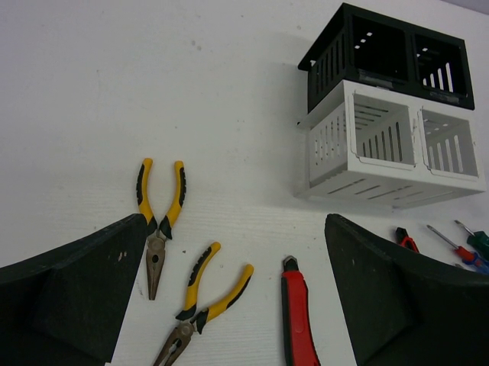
**Question:** Does the white box at pixel (x=328, y=152) lie closer than 47 cm to the tips of the claw?
[a] No
[b] Yes
**Answer:** b

**Question:** The black box at pixel (x=328, y=69): left or right of the hand?
[a] right
[b] left
**Answer:** a

**Question:** How far forward until the jaws are level with the black box at pixel (x=328, y=69)?
[a] 15.4 cm
[b] 28.0 cm
**Answer:** b

